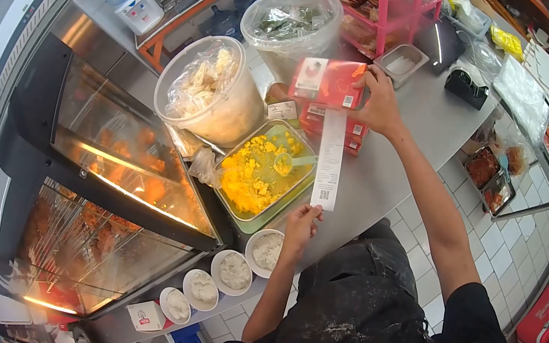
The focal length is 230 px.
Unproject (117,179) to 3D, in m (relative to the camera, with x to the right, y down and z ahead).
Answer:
(-0.372, 0.020, 0.454)

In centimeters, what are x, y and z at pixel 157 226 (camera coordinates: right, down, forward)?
(-22.9, 10.7, 40.1)

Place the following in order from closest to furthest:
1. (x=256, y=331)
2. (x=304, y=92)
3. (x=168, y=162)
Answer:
(x=256, y=331)
(x=304, y=92)
(x=168, y=162)

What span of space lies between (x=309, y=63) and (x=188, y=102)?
1.095ft

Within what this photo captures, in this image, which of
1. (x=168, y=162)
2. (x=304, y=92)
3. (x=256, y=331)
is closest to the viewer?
(x=256, y=331)

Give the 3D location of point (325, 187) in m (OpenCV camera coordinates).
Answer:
(0.117, 0.038, 0.518)

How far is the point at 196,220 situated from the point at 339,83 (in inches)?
18.96

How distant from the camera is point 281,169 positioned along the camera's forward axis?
2.142 feet

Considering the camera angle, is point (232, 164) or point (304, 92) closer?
point (304, 92)

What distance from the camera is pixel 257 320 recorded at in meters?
0.408

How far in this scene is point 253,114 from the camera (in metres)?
0.668

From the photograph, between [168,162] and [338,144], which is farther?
[168,162]

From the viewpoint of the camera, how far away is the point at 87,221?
1.456 ft

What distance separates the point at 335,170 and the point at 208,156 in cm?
35.4

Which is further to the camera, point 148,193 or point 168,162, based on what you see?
point 168,162

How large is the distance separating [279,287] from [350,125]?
15.95 inches

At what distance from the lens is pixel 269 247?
59.8 centimetres

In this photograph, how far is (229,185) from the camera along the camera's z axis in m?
0.656

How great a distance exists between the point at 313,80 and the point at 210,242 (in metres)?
0.455

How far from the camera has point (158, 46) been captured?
127.0 centimetres

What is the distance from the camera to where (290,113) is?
693mm

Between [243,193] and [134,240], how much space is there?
1.282 feet

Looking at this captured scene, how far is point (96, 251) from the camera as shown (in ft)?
1.821
